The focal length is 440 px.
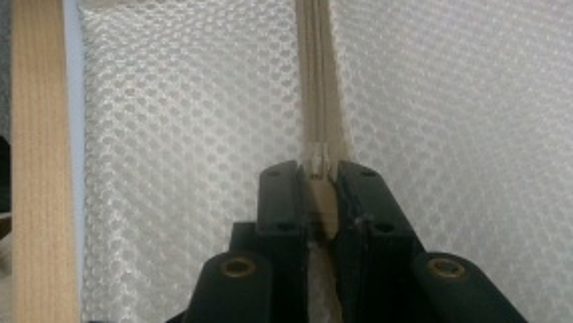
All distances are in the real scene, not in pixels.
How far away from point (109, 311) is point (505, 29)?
5.75 inches

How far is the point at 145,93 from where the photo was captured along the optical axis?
0.422 ft

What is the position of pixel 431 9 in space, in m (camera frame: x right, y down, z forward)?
(0.048, -0.051, 0.149)

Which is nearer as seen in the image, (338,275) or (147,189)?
(338,275)

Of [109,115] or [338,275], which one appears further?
[109,115]

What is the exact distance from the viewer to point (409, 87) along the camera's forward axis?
137 millimetres

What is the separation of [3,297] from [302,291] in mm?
145

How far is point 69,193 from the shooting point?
0.452ft

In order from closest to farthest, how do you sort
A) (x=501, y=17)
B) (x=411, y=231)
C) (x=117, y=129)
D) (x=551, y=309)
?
(x=411, y=231), (x=551, y=309), (x=117, y=129), (x=501, y=17)

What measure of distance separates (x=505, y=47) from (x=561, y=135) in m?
0.033

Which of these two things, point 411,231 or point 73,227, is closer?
point 411,231

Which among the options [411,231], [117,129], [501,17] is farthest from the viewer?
[501,17]

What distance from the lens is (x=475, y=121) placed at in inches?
5.29

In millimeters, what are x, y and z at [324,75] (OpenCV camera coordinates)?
(10, -23, 120)

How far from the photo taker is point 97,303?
107 mm

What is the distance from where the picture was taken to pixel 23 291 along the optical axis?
0.417 ft

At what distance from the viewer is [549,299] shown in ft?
0.347

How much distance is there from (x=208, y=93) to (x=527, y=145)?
0.096 metres

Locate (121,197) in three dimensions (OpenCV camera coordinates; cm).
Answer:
(-4.6, 1.0, 11.9)

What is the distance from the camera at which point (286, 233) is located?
0.242 feet

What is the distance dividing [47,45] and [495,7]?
0.158 metres

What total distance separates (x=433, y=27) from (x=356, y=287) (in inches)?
4.09

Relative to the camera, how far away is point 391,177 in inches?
4.67
